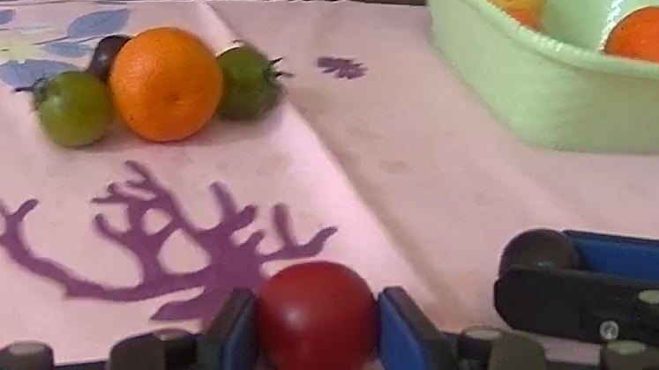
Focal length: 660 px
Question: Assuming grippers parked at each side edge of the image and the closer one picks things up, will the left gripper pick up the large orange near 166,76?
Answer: yes

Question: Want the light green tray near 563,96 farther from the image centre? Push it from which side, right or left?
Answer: left

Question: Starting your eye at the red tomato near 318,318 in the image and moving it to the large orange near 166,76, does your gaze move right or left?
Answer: left

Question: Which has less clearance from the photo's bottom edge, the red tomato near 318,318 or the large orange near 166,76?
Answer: the red tomato

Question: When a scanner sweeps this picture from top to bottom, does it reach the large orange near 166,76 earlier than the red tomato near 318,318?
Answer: yes

